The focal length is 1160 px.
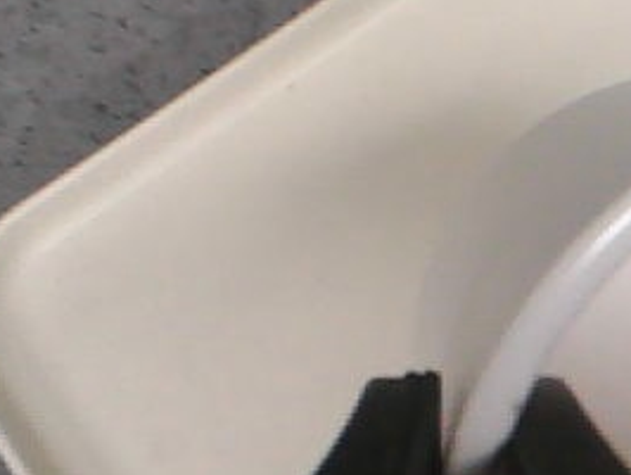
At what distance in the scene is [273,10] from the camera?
0.31 metres

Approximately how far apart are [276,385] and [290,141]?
0.06 metres

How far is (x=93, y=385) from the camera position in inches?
11.59

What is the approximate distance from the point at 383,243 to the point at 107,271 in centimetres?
6.8

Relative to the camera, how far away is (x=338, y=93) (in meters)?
0.30

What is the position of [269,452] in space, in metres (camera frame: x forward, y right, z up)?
(0.287, -0.011, -0.052)

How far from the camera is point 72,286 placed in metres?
0.30

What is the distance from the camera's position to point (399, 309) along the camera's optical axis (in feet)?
0.95

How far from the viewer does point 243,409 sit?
0.949 ft

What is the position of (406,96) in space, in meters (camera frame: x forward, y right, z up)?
(0.297, 0.023, 0.036)

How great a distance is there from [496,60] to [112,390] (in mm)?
126

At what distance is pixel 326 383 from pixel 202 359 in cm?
3.1

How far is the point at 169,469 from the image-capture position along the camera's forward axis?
0.949 ft

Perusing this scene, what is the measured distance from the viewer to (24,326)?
297mm

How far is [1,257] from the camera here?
0.967 ft

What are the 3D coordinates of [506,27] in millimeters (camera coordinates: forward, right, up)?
(297, 49, 55)

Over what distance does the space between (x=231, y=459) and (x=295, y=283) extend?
0.04 m

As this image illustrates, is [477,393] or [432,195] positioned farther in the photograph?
[432,195]

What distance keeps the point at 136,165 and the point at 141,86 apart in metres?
0.02
